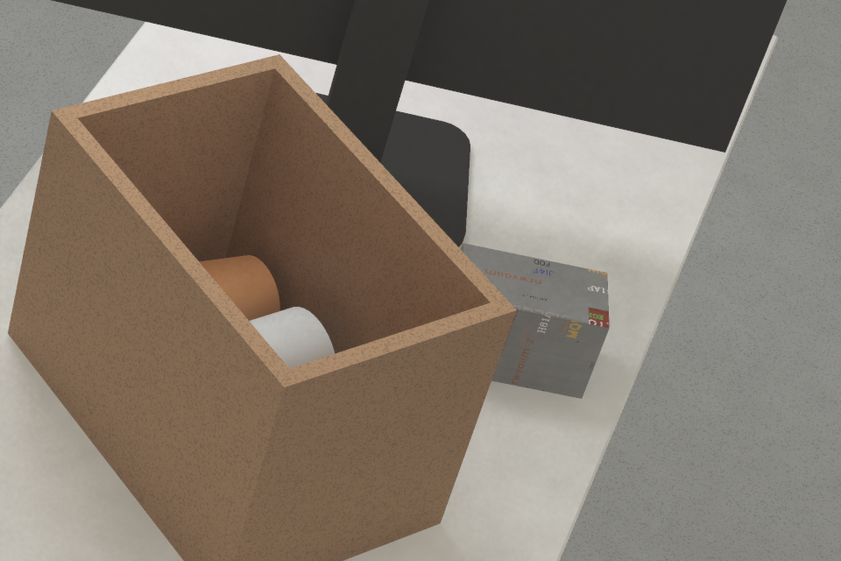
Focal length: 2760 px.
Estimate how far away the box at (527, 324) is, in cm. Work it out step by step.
Real size ≈ 10.2 cm
Endpoints: (515, 385), (540, 260)
Apparent size = √((540 - 515)² + (385 - 260)²) = 127 px
Depth = focal length × real size / apparent size = 2760 × 10.2 / 127 = 221.7 cm
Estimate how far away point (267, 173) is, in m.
2.104
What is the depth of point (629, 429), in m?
3.443
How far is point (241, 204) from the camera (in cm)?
214.5
